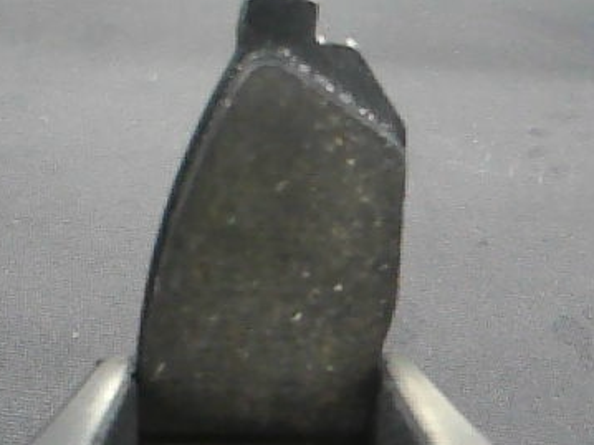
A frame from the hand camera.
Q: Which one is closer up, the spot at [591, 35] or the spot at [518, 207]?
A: The spot at [518, 207].
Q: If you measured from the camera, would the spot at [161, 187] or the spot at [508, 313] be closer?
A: The spot at [508, 313].
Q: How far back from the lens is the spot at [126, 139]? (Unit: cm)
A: 61.1 centimeters.
